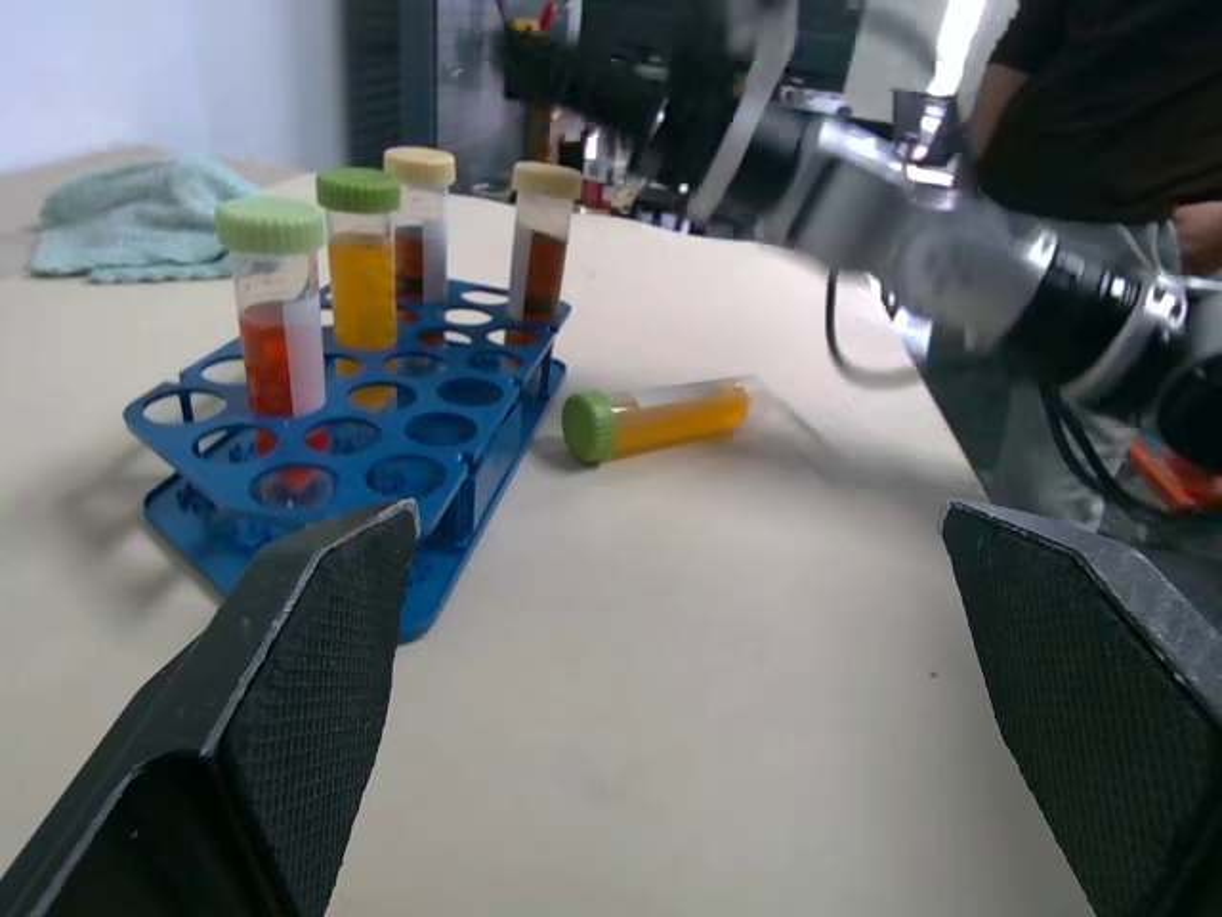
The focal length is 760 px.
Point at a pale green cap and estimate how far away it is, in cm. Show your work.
Location: (587, 419)
Edge pixels: (589, 392), (589, 463)
Size in pixels = 463 − 392 = 71 px
Physical size ≈ 3.3 cm
Distance = focal length × physical size / size in pixels = 760 × 3.3 / 71 = 35.3 cm
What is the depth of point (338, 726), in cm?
7.4
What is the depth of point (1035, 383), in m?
0.366
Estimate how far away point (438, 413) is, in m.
0.298
